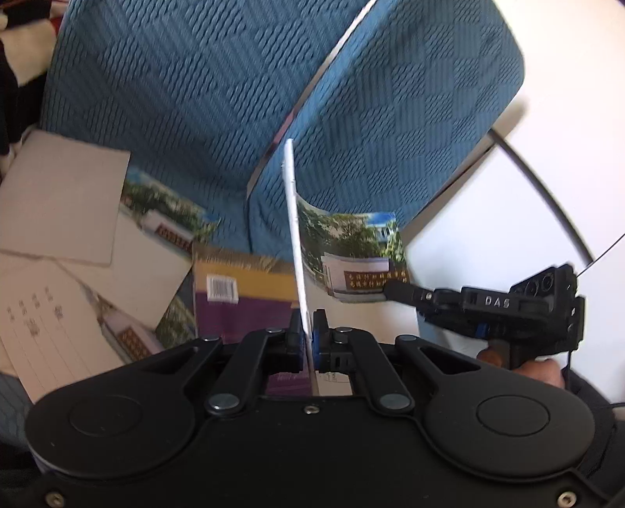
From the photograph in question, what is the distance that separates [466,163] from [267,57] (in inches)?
20.25

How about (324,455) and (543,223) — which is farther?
(543,223)

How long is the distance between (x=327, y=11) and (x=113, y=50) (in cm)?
27.7

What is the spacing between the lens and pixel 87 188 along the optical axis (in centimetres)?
28.7

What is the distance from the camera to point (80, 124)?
0.287 metres

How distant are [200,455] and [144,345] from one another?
243 mm

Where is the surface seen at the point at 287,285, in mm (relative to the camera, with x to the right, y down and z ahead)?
(-31, 45, 371)

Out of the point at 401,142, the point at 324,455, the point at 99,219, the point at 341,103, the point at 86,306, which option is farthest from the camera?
the point at 401,142

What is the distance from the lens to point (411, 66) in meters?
0.353

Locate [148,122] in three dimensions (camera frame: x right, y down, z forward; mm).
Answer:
(-223, -173, 332)

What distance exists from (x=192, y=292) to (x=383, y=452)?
292 millimetres

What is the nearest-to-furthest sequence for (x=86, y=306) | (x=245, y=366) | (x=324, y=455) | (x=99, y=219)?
(x=324, y=455), (x=245, y=366), (x=86, y=306), (x=99, y=219)

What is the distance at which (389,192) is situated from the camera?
54.3 centimetres

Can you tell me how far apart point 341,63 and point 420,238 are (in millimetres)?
504

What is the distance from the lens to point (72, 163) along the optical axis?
0.927ft

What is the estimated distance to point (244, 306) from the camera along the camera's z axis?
301mm

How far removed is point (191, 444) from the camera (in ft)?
0.147

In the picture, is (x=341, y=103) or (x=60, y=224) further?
(x=341, y=103)

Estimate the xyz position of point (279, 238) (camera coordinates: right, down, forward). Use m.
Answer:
(-0.049, -0.015, 0.444)

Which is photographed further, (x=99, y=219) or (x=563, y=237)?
(x=563, y=237)

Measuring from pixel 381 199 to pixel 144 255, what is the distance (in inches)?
16.56

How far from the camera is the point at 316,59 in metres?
0.336

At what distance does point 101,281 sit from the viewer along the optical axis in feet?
0.800
